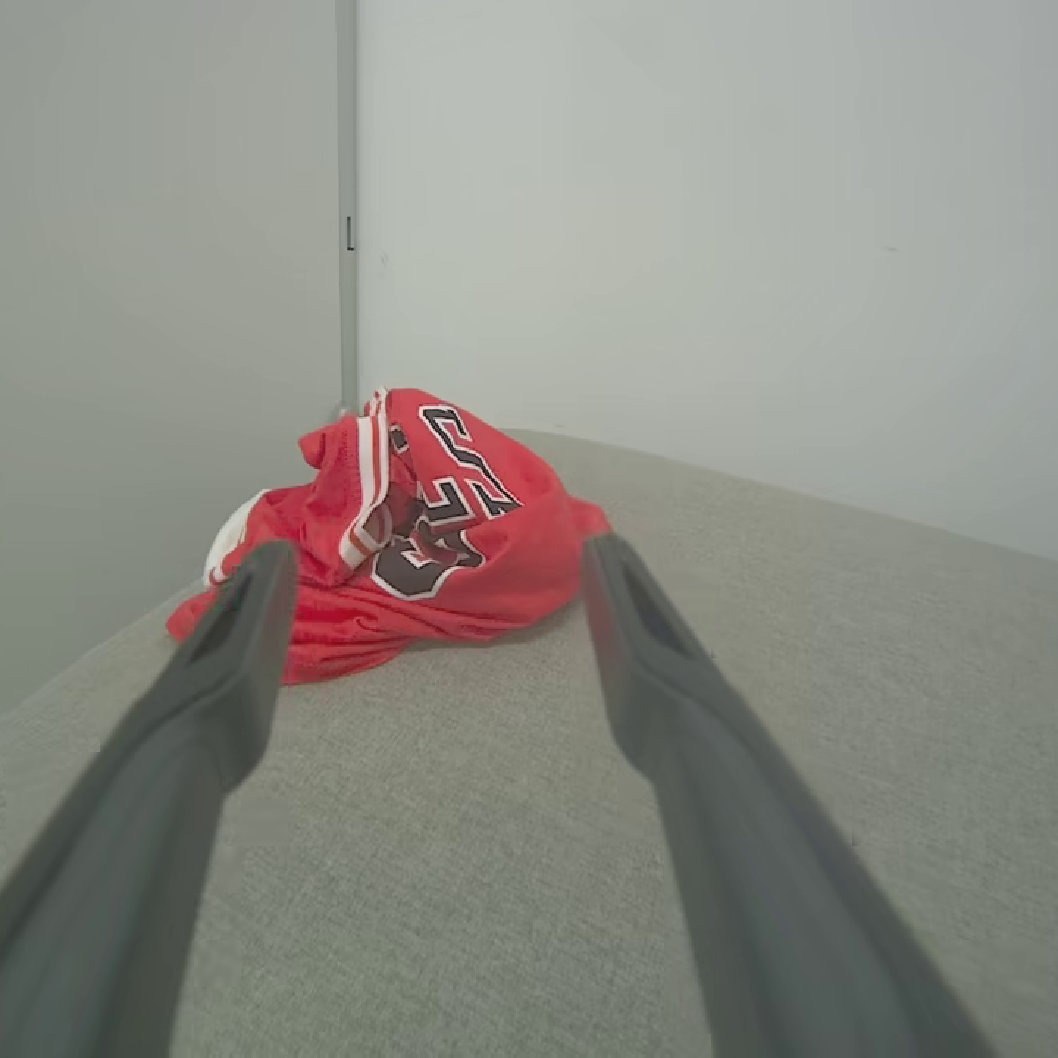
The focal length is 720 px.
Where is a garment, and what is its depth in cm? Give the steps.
Position in the image: (434, 523)
Endpoints: (331, 676), (480, 419)
Span in the image = √((480 − 331)² + (676 − 419)²) = 297 px
Real span ≈ 13.9 cm
Depth = focal length × real span ÷ span in the image = 720 × 13.9 ÷ 297 = 33.7 cm
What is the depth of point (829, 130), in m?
0.585
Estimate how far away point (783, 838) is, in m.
0.060
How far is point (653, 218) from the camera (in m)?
0.676
